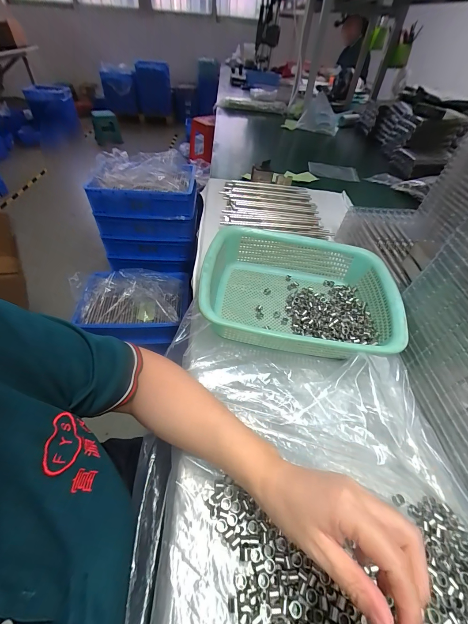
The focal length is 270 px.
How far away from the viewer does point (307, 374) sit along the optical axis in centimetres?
39.0

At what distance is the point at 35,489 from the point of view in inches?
7.57

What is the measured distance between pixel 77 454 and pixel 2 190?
256.2 centimetres

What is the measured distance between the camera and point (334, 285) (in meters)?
0.517

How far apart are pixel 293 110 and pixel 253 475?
1.791 meters

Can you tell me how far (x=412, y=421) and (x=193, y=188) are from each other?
110.9 centimetres

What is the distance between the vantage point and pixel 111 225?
3.683ft

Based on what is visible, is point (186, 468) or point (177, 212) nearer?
point (186, 468)

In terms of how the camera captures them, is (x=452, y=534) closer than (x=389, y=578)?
No

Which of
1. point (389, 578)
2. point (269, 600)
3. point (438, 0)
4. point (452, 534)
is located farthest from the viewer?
point (438, 0)

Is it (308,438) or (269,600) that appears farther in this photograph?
(308,438)

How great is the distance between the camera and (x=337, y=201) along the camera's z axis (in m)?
0.839

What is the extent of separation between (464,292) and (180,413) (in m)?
0.354

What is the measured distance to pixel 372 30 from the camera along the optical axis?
3.903 feet

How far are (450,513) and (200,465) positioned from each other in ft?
0.890

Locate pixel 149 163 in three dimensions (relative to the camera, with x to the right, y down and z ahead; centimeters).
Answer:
(-34.8, -60.7, 111.2)

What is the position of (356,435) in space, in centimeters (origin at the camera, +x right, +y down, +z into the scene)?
(15.4, 15.5, 34.1)

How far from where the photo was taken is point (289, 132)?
1389mm

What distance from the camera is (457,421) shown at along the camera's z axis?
0.317 meters

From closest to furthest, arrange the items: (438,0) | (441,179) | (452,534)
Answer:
1. (452,534)
2. (441,179)
3. (438,0)

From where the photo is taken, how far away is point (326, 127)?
136.1 centimetres

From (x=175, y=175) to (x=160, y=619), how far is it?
3.972ft

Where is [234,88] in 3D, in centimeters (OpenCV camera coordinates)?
(0.5, -172.5, 209.2)
